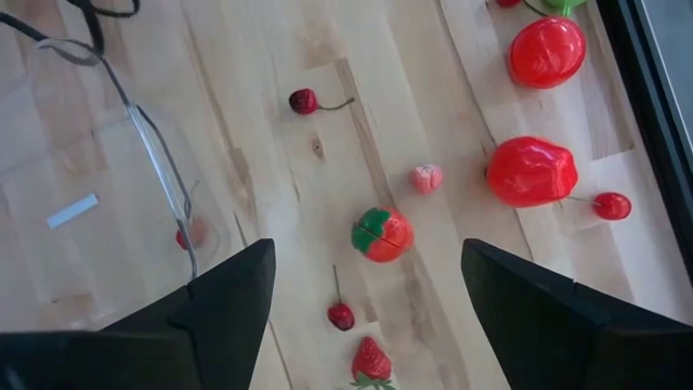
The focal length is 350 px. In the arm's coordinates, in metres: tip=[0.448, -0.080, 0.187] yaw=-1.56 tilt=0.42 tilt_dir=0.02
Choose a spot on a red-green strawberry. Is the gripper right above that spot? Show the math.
Red-green strawberry: pixel (383, 232)
Where the gripper would land: (358, 230)
Error right in the picture ≈ 0.018 m
Error up in the picture ≈ 0.000 m
Picture right, in the arm's axes = (cos(yaw), sin(yaw)) = (cos(-1.56), sin(-1.56)) = (0.011, -1.000)
Picture up, in the arm's axes = (-sin(yaw), cos(yaw)) = (1.000, 0.011)
Move = error right · picture right + error up · picture up = 0.018 · (0.011, -1.000) + 0.000 · (1.000, 0.011) = (0.000, -0.018) m
New position = tip + move = (0.448, -0.080) + (0.000, -0.018) = (0.448, -0.098) m
Length of the move = √(0.000² + (-0.018)²) = 0.018 m
Lined up (within 0.02 m)? 0.018 < 0.02, so yes
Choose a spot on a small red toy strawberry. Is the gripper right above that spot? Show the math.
Small red toy strawberry: pixel (371, 364)
Where the gripper would land: (358, 230)
Error right in the picture ≈ 0.011 m
Error up in the picture ≈ -0.104 m
Picture right, in the arm's axes = (cos(yaw), sin(yaw)) = (cos(-1.56), sin(-1.56)) = (0.011, -1.000)
Picture up, in the arm's axes = (-sin(yaw), cos(yaw)) = (1.000, 0.011)
Move = error right · picture right + error up · picture up = 0.011 · (0.011, -1.000) + (-0.104) · (1.000, 0.011) = (-0.104, -0.012) m
New position = tip + move = (0.448, -0.080) + (-0.104, -0.012) = (0.344, -0.092) m
Length of the move = √((-0.104)² + (-0.012)²) = 0.105 m
Lined up (within 0.02 m)? 0.105 ≥ 0.02, so no
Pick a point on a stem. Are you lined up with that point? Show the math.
Stem: pixel (328, 108)
Where the gripper would land: (358, 230)
Error right in the picture ≈ -0.025 m
Error up in the picture ≈ 0.102 m
Picture right, in the arm's axes = (cos(yaw), sin(yaw)) = (cos(-1.56), sin(-1.56)) = (0.011, -1.000)
Picture up, in the arm's axes = (-sin(yaw), cos(yaw)) = (1.000, 0.011)
Move = error right · picture right + error up · picture up = -0.025 · (0.011, -1.000) + 0.102 · (1.000, 0.011) = (0.102, 0.026) m
New position = tip + move = (0.448, -0.080) + (0.102, 0.026) = (0.550, -0.054) m
Length of the move = √(0.102² + 0.026²) = 0.105 m
Lined up (within 0.02 m)? 0.105 ≥ 0.02, so no
